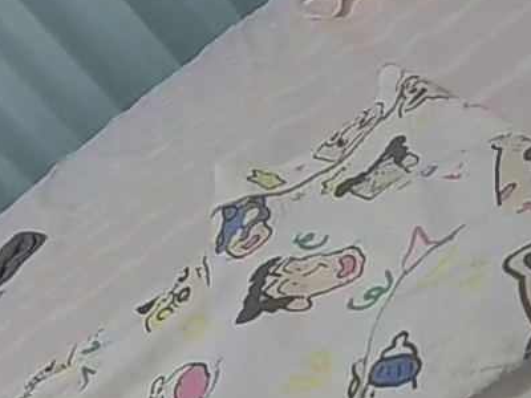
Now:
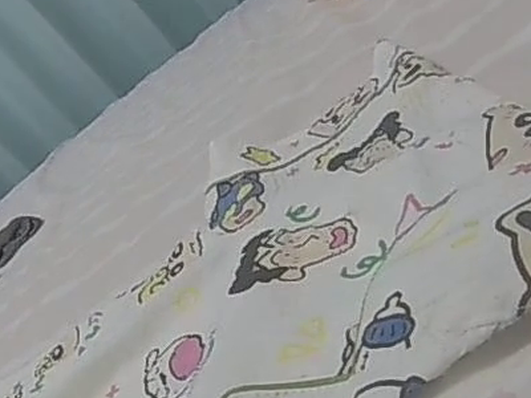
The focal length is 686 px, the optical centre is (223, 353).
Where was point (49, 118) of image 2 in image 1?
[52, 131]
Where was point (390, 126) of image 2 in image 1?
[397, 151]
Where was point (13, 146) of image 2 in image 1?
[16, 159]
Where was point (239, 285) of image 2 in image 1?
[246, 315]
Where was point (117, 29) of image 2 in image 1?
[120, 43]
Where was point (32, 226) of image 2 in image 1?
[35, 241]
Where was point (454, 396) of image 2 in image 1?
out of view
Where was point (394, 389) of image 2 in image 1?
out of view
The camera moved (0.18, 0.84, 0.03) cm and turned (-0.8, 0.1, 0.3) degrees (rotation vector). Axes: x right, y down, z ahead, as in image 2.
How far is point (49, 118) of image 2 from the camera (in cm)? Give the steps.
In image 1: (52, 131)
Lens distortion: too large to triangulate
Depth by eye ≈ 178.9 cm
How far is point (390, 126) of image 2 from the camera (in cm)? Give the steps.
In image 1: (397, 151)
Lens distortion: too large to triangulate
Depth by eye ≈ 31.9 cm
